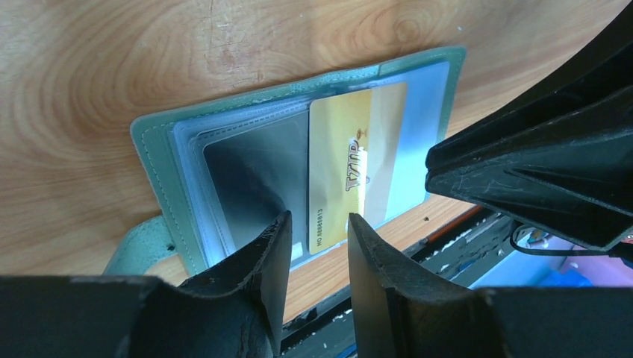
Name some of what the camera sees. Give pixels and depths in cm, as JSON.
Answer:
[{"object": "yellowish-gold credit card", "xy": [351, 160], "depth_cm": 15.6}, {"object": "dark grey panel", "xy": [250, 175], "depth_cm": 13.1}, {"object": "pale teal card holder", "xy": [160, 160], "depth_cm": 11.1}]

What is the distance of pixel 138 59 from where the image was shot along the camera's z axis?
0.318 ft

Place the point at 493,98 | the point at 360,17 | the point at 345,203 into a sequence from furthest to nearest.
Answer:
the point at 493,98
the point at 345,203
the point at 360,17

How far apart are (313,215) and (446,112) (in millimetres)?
96

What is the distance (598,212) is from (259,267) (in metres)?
0.15

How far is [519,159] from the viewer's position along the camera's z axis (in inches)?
5.19

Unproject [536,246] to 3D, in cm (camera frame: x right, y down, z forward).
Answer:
(29.9, 9.0, 44.6)

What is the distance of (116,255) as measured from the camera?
0.12 m

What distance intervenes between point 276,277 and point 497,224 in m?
0.33

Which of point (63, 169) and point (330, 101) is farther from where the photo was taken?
point (330, 101)

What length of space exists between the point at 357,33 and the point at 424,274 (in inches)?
3.99

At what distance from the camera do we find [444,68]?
166 mm

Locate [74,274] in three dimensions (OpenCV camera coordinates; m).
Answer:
(-0.092, 0.034, 0.118)

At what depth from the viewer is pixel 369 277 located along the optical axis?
0.08 m

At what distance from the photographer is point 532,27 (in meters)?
0.20

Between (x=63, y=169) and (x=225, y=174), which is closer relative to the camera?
(x=63, y=169)

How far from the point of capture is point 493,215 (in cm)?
33.3

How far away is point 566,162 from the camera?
0.13m
